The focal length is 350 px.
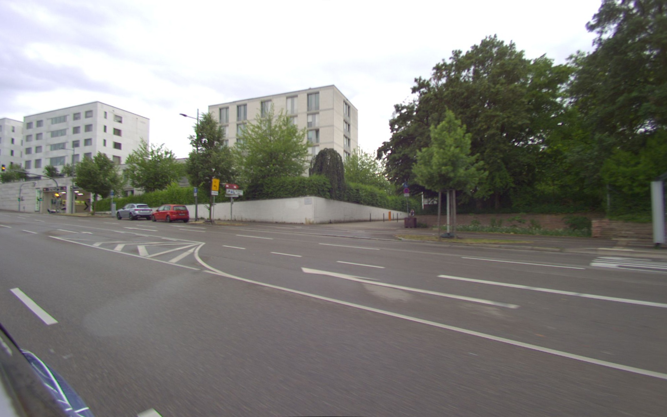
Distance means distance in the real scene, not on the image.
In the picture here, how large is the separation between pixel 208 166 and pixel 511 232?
2380 cm

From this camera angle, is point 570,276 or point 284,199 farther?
point 284,199

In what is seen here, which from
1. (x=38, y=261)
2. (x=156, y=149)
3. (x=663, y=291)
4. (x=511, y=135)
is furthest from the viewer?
(x=156, y=149)

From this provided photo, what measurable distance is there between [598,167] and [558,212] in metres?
5.04

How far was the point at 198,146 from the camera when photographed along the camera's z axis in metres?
28.5

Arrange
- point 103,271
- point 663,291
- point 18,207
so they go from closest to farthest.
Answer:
1. point 663,291
2. point 103,271
3. point 18,207

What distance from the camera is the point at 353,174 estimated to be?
51.4 metres

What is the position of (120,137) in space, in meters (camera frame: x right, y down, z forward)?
(-46.19, -14.97, 76.82)

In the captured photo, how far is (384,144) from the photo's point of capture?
29.5 m

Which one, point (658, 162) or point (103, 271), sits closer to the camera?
point (103, 271)

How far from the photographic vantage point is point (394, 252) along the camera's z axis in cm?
1234

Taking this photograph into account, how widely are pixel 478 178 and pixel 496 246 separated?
3.43 metres

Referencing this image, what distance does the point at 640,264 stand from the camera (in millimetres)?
9542

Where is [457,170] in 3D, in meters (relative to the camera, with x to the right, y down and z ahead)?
(5.73, -1.56, 15.33)

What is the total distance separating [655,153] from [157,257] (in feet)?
69.9

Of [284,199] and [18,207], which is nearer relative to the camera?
[284,199]

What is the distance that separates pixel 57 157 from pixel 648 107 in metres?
95.9

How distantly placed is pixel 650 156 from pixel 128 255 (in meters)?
22.2

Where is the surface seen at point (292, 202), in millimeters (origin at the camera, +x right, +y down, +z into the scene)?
(-3182, -464, 30482)

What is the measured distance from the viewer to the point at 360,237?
18.8 meters

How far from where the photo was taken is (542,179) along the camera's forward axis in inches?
985

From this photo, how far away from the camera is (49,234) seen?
63.9ft

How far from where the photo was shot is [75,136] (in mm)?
74718
